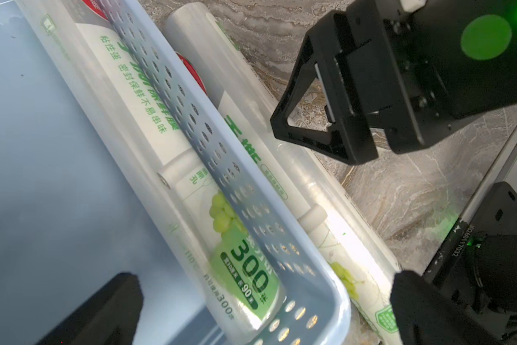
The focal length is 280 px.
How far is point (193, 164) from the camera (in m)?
0.189
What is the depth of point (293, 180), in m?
0.218
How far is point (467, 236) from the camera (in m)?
0.283
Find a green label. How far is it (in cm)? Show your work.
Location: (238, 262)
Edges: (221, 243), (273, 301)
Span in pixels = √((273 - 221)² + (301 - 243)²) = 78 px
Actual span ≈ 4.9 cm
Depth = focal length × actual span / span in pixels = 280 × 4.9 / 78 = 17.6 cm
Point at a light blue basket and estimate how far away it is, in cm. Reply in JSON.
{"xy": [14, 220], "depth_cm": 18.2}
